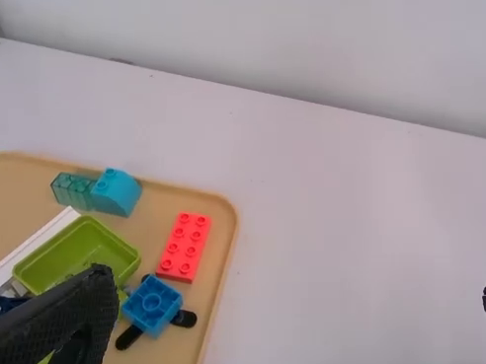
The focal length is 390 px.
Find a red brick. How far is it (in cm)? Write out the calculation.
Location: (186, 247)
Edges: (174, 278), (194, 213)
Apparent size = √((194 - 174)² + (278 - 213)²) = 68 px
Actual size ≈ 6.3 cm
Distance = focal length · actual size / apparent size = 390 · 6.3 / 68 = 36.1 cm
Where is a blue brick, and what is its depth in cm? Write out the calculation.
Location: (152, 303)
Edges: (131, 292), (172, 319)
Apparent size = √((172 - 131)² + (319 - 292)²) = 49 px
Actual size ≈ 3.8 cm
Distance = focal length · actual size / apparent size = 390 · 3.8 / 49 = 30.2 cm
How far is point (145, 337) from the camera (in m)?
0.297
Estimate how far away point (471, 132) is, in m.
0.570
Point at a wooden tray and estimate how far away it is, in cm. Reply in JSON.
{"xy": [221, 244], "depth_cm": 36.3}
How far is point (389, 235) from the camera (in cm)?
40.4
